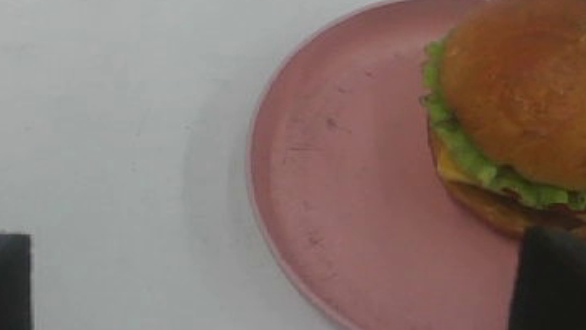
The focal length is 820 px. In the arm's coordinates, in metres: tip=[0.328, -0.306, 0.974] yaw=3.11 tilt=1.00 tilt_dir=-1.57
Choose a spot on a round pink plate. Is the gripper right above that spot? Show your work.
Round pink plate: pixel (355, 190)
Going straight down, the gripper lands: below the image
Error right in the image ≈ 0.037 m
Error up in the image ≈ 0.146 m
Image right, in the arm's axes = (cos(yaw), sin(yaw)) = (cos(3.11), sin(3.11)) = (-1.000, 0.032)
Image up, in the arm's axes = (-sin(yaw), cos(yaw)) = (-0.032, -1.000)
Move = error right · image right + error up · image up = 0.037 · (-1.000, 0.032) + 0.146 · (-0.032, -1.000) = (-0.042, -0.145) m
New position = tip + move = (0.328, -0.306) + (-0.042, -0.145) = (0.286, -0.451) m
Distance to move = √((-0.042)² + (-0.145)²) = 0.151 m
Lined up (within 0.02 m)? 0.151 ≥ 0.02, so no
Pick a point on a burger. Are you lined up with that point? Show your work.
Burger: pixel (565, 106)
Going straight down, the gripper lands: below the image
Error right in the image ≈ 0.113 m
Error up in the image ≈ 0.135 m
Image right, in the arm's axes = (cos(yaw), sin(yaw)) = (cos(3.11), sin(3.11)) = (-1.000, 0.032)
Image up, in the arm's axes = (-sin(yaw), cos(yaw)) = (-0.032, -1.000)
Move = error right · image right + error up · image up = 0.113 · (-1.000, 0.032) + 0.135 · (-0.032, -1.000) = (-0.117, -0.131) m
New position = tip + move = (0.328, -0.306) + (-0.117, -0.131) = (0.211, -0.437) m
Distance to move = √((-0.117)² + (-0.131)²) = 0.176 m
Lined up (within 0.02 m)? 0.176 ≥ 0.02, so no
